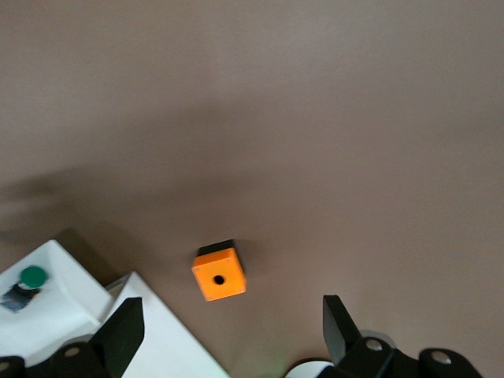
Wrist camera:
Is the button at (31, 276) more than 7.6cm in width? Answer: No
